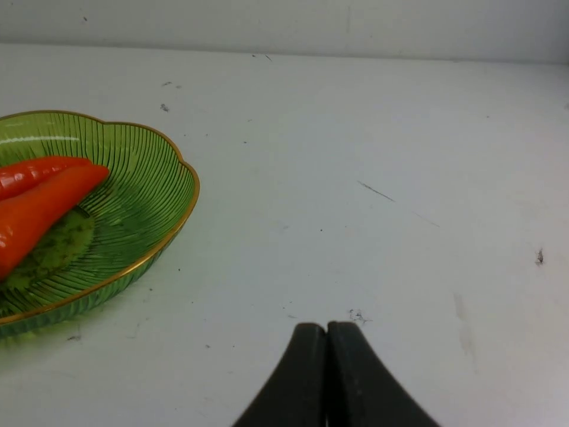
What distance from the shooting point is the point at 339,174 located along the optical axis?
1.572ft

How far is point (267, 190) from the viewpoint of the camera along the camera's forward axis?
17.67 inches

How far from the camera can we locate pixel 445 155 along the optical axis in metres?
0.523

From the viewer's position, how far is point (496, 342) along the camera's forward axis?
10.6 cm

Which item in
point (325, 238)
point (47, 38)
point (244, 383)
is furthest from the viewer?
point (47, 38)

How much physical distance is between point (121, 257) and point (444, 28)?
1.869 feet

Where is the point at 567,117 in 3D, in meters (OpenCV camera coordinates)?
(0.329, -0.111, 0.621)

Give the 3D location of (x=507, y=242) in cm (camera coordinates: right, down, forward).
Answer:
(17.2, 2.2, 41.1)

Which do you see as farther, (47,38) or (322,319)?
(47,38)

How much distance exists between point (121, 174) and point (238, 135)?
137 mm

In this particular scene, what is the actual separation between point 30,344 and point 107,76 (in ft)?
1.342

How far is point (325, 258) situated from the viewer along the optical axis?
38.0 centimetres

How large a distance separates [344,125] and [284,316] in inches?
11.36

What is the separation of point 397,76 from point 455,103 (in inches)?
3.80

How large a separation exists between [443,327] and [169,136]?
1.032 feet

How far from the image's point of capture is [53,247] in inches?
14.75

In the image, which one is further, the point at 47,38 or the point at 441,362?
the point at 47,38

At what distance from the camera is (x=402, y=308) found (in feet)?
1.124

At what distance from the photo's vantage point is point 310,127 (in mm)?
553

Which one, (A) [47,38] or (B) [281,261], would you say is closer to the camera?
(B) [281,261]

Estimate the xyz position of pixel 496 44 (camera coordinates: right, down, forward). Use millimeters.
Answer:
(298, -238, 754)

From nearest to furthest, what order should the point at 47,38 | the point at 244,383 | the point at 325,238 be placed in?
the point at 244,383 < the point at 325,238 < the point at 47,38

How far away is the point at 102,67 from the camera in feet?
2.130
